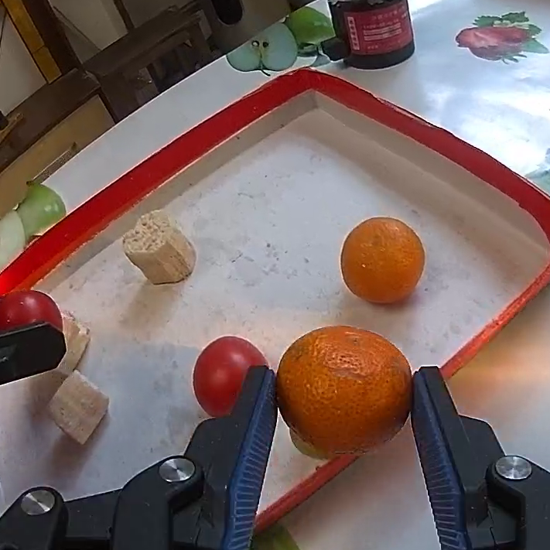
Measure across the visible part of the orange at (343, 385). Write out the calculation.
Actual size ≈ 3.3 cm
Endpoints: (343, 326), (343, 453)
Size in the image = 453 − 326 = 127 px
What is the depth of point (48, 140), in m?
1.439
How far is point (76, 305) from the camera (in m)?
0.242
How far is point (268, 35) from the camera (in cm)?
35.6
